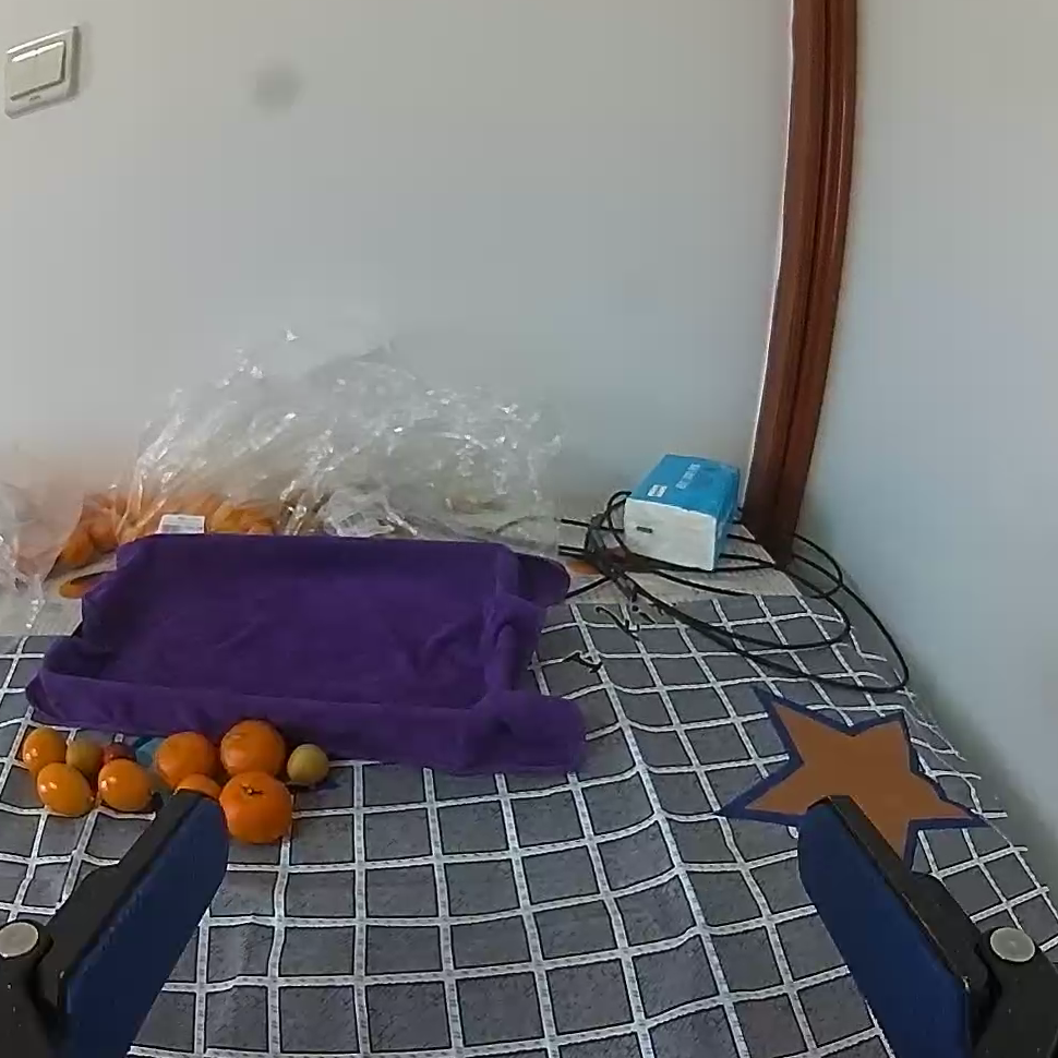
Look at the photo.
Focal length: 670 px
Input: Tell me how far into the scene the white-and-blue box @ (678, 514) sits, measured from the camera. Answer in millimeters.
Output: 587 mm.
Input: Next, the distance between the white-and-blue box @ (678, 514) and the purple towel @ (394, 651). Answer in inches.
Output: 11.1 in.
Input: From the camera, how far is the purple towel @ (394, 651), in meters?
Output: 0.481 m.
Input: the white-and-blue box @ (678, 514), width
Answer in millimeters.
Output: 95 mm.
